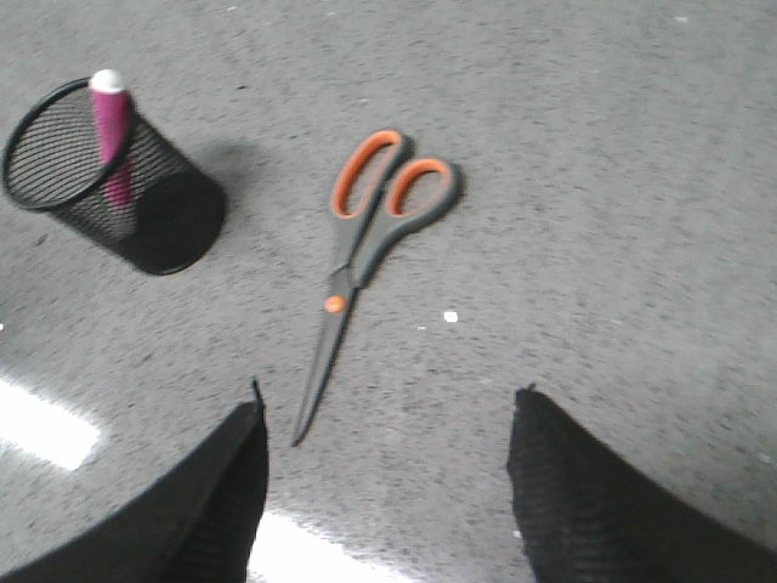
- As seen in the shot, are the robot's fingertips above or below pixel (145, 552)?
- The robot's fingertips appear above pixel (145, 552) in the shot.
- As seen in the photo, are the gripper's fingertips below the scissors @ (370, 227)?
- Yes.
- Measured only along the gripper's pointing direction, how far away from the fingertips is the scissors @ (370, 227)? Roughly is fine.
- The scissors @ (370, 227): 24 centimeters.
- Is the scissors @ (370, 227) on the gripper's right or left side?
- Left, no doubt.
